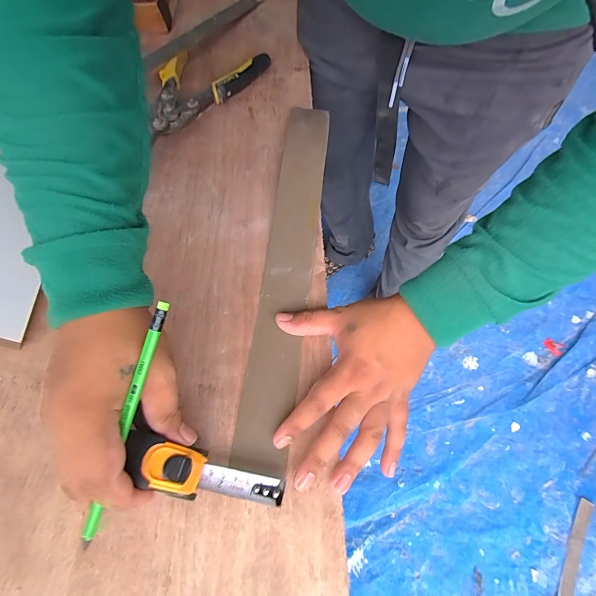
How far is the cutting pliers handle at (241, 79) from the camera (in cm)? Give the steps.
Edge pixels: (213, 96), (271, 59)
True size across the line of sight ≈ 9.4 cm
Size in pixels = √((271 - 213)² + (96 - 59)²) = 69 px
Focal length ≈ 340 px
Depth = focal length · true size / size in pixels = 340 · 9.4 / 69 = 46.3 cm
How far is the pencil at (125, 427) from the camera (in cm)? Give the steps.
Edge pixels: (164, 301), (83, 548)
True size across the line of sight ≈ 16.5 cm
Size in pixels = √((164 - 83)² + (548 - 301)²) = 260 px
Depth = focal length · true size / size in pixels = 340 · 16.5 / 260 = 21.6 cm
